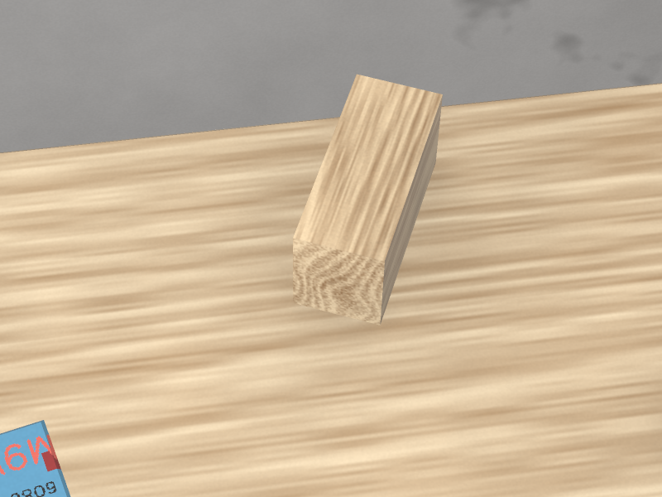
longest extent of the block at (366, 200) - 6.3 centimeters.
